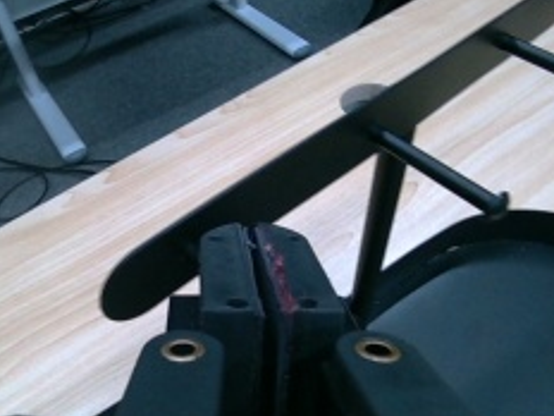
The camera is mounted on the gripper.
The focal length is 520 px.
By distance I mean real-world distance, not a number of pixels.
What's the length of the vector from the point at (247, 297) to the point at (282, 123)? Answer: approx. 15 inches
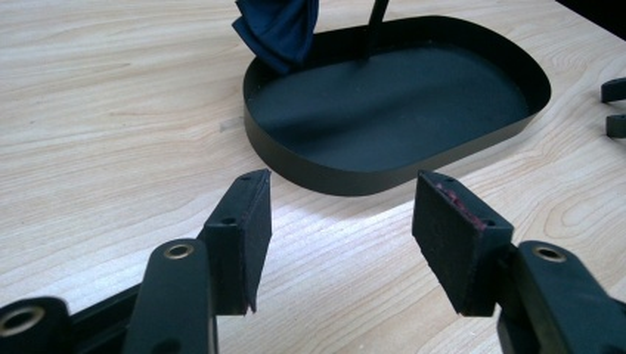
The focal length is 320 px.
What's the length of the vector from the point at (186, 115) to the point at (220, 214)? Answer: approx. 8 inches
